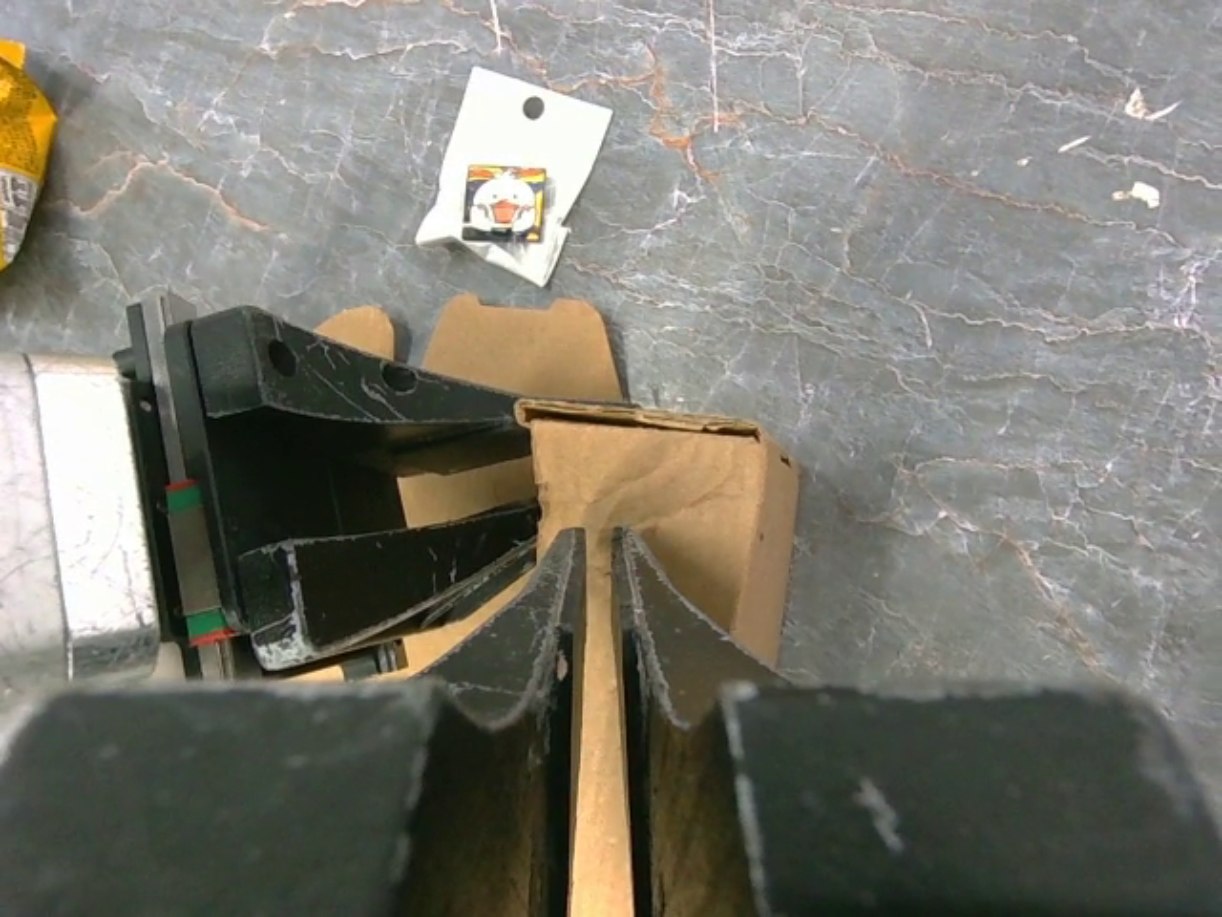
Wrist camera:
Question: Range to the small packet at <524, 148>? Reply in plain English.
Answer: The camera is separated from the small packet at <524, 148> by 25.5 centimetres.

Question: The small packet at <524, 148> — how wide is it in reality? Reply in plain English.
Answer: A grasp on the small packet at <524, 148> requires a jaw opening of about 4.9 centimetres.

